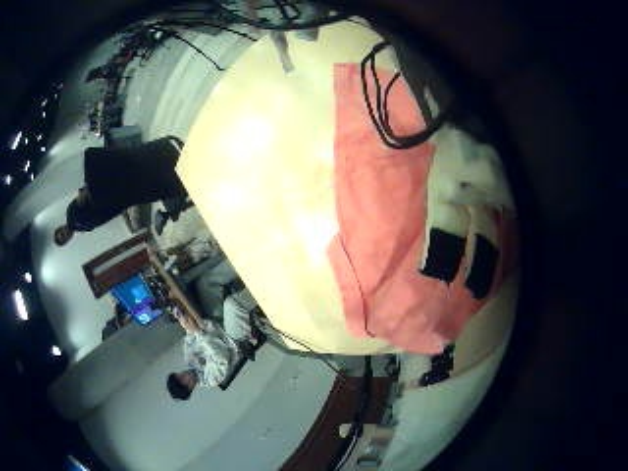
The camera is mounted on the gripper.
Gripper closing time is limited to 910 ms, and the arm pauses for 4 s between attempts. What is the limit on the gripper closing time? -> 910 ms
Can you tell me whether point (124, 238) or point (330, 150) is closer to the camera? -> point (330, 150)
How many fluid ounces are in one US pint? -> 16 fluid ounces
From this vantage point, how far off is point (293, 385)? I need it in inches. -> 56.4
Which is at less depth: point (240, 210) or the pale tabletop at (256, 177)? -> pale tabletop at (256, 177)
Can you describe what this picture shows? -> A fisheye view of a room shows a pale table with a reddish cloth on it, dark cables, and people and a lit screen in the background.
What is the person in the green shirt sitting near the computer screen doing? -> The seated person near the screen is wearing a light, whitish shirt, not a green one, and seems to be sitting at a desk.
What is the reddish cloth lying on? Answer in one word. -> Table
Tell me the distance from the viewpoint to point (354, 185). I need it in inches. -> 6.1
